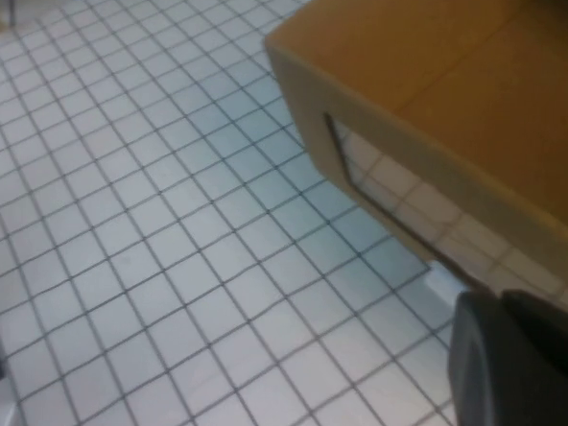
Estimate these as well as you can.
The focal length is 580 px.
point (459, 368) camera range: 111 mm
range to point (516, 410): 78 mm
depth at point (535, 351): 92 mm
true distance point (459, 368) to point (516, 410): 33 mm
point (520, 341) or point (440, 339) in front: point (520, 341)
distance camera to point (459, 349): 111 mm
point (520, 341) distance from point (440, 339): 374 mm
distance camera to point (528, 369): 87 mm
